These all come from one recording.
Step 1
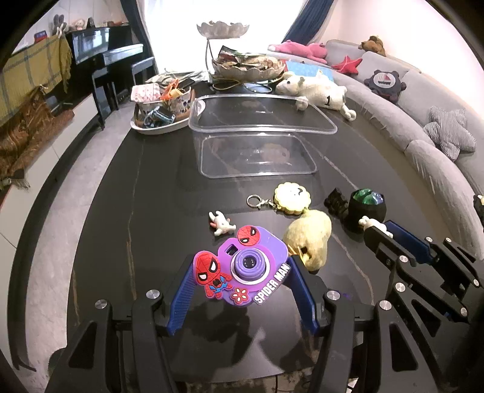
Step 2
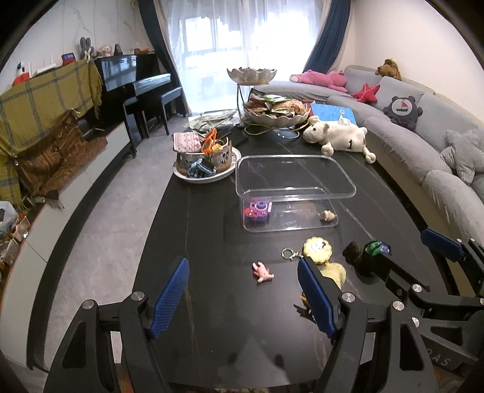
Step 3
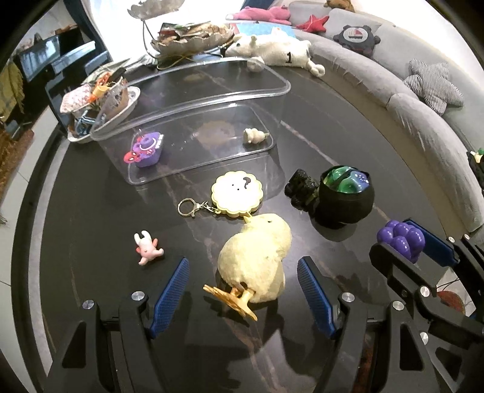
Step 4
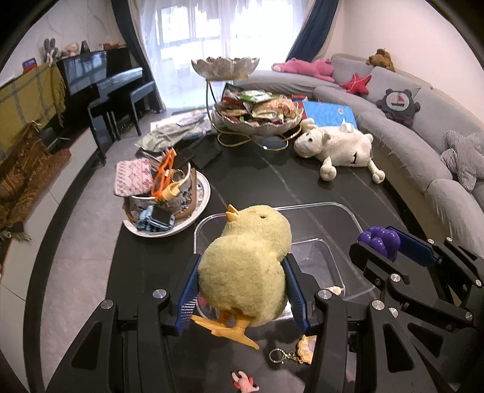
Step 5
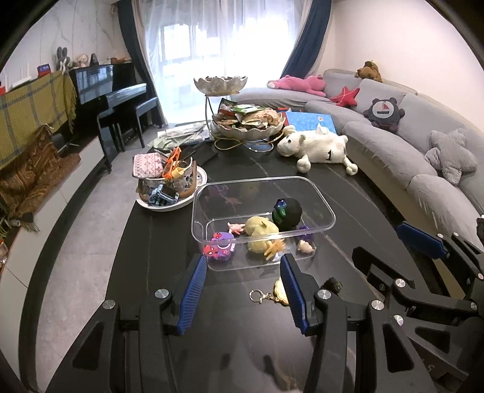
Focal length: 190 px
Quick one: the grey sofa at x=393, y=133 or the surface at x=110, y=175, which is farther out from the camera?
The surface at x=110, y=175, by depth.

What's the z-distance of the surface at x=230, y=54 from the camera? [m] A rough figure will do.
1.95 m, roughly.

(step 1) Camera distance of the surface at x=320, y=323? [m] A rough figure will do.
Close to 0.06 m.

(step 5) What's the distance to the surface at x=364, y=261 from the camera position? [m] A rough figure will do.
Roughly 0.11 m from the viewpoint.

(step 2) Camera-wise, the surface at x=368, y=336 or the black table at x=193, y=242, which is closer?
The surface at x=368, y=336 is closest.

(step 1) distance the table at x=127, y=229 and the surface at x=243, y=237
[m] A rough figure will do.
My estimate is 0.21 m.

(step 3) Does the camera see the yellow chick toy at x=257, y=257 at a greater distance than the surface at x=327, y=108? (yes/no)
no

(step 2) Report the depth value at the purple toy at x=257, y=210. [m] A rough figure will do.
The purple toy at x=257, y=210 sits about 0.39 m away.

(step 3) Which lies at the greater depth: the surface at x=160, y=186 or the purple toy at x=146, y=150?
The surface at x=160, y=186, by depth.

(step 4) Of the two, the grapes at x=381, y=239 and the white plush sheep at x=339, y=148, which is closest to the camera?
The grapes is closer.

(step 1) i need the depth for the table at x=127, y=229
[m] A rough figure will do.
The camera is 0.24 m from the table at x=127, y=229.

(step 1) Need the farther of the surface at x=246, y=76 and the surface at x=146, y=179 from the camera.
The surface at x=246, y=76, it's more distant.

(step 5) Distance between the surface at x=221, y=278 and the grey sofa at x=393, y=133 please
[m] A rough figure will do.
It's about 1.70 m.

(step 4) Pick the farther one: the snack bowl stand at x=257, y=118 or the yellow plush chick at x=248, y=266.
The snack bowl stand lies farther out.

